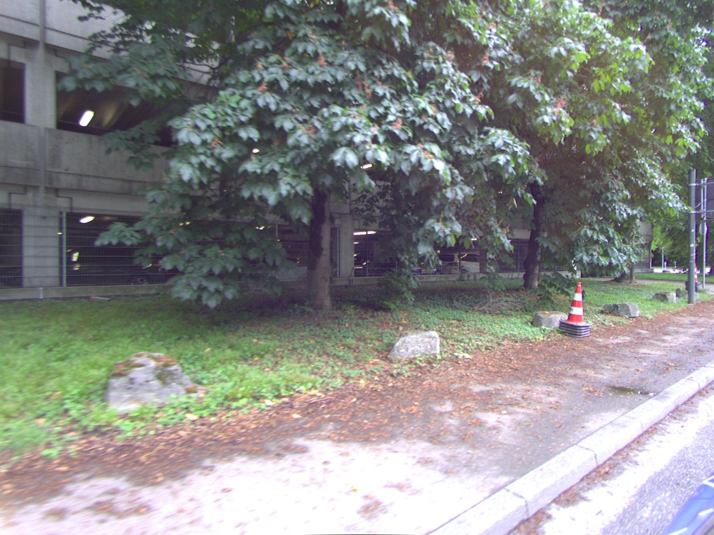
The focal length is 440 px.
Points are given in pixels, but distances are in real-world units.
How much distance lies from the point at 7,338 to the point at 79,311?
209cm

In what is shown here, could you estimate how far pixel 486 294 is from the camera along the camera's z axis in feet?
39.1

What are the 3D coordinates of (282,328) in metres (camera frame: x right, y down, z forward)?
(-1.12, 0.89, 6.70)

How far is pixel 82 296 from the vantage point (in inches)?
373

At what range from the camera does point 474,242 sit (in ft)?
22.3

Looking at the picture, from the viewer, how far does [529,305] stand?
10263mm

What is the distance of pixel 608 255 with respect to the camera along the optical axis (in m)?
9.39

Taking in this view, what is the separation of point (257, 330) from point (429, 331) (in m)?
2.82

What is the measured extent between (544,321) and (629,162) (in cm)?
440

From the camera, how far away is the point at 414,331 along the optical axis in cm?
727

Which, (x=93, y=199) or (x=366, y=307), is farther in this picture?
(x=93, y=199)

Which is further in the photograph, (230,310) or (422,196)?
(230,310)

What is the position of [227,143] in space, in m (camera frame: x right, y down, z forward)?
(-1.31, -1.21, 4.51)

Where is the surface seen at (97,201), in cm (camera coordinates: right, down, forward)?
(-572, -141, 983)

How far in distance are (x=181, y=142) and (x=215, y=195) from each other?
59.9 inches

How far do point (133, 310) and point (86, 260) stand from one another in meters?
2.93

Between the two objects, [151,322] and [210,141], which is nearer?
[210,141]

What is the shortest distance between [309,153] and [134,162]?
2.63 metres

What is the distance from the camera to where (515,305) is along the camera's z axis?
33.7 ft

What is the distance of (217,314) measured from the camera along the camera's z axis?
7.15 metres

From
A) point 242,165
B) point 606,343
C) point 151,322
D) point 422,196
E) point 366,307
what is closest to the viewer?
point 242,165

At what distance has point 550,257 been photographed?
33.5 ft

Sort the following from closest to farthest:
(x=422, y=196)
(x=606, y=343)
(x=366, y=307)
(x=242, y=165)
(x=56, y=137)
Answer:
(x=242, y=165) < (x=422, y=196) < (x=606, y=343) < (x=366, y=307) < (x=56, y=137)
